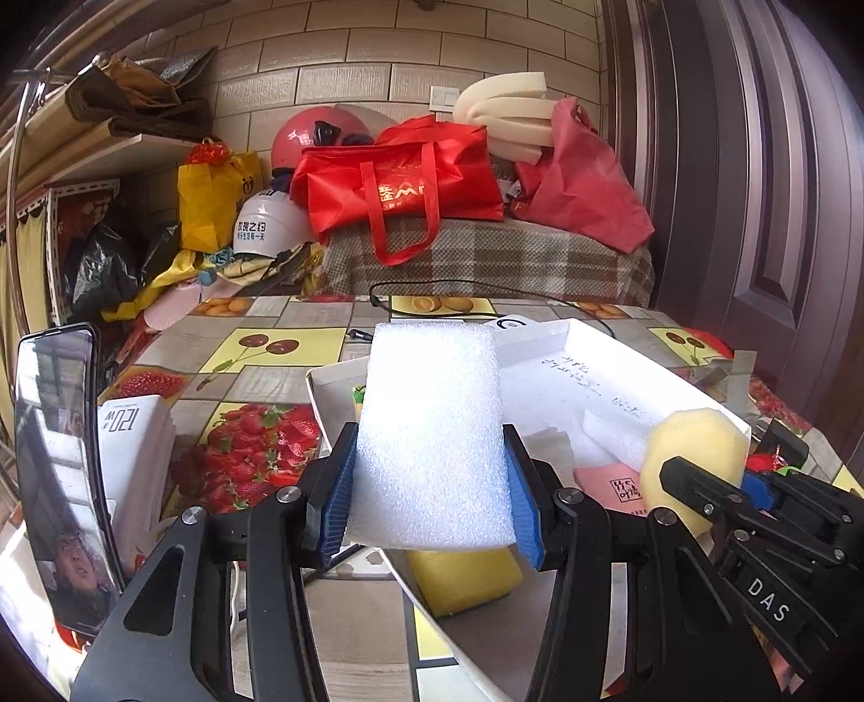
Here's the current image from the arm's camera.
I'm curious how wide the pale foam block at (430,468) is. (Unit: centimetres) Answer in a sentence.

The true width of the pale foam block at (430,468) is 4.8cm.

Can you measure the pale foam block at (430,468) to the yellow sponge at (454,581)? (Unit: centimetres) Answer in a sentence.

The actual distance between the pale foam block at (430,468) and the yellow sponge at (454,581) is close to 6.2cm.

